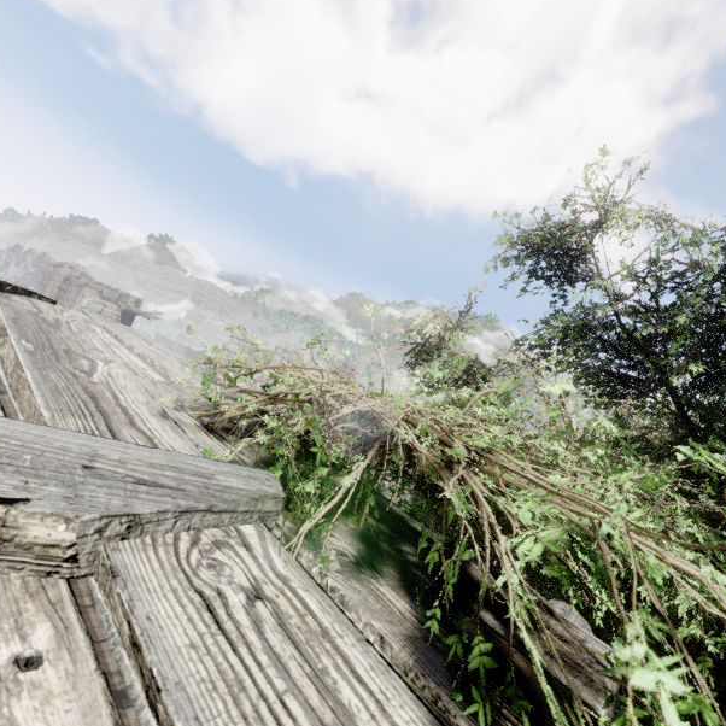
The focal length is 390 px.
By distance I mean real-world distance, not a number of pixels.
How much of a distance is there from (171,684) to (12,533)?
1.61ft

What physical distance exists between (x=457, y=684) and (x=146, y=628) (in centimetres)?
83

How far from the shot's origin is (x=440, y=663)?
1.12 metres

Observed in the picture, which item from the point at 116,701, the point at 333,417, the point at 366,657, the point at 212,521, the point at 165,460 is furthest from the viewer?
the point at 333,417

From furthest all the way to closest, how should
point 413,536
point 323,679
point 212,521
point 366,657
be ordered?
point 413,536
point 212,521
point 366,657
point 323,679

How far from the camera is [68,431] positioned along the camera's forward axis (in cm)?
135

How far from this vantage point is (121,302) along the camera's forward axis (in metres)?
26.9

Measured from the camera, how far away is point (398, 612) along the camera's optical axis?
1.28 meters

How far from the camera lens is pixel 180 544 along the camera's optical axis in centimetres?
109

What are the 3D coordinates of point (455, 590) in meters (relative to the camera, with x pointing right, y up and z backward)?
(0.39, -0.96, -1.63)

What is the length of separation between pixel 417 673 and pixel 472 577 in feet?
2.93

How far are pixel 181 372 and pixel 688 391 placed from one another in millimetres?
4960

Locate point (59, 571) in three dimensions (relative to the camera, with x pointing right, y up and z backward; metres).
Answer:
(-0.70, -0.48, -0.91)

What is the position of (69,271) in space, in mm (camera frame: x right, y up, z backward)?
(-17658, 5475, -23576)

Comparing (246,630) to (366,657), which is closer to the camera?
(246,630)

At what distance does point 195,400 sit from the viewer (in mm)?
2661

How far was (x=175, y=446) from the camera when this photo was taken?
1.69 metres

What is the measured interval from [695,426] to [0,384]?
597cm

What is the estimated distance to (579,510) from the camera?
1.17m

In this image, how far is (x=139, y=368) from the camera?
129 inches

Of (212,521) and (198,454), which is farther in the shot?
(198,454)

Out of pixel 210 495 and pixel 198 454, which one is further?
pixel 198 454

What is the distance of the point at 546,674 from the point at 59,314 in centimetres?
514
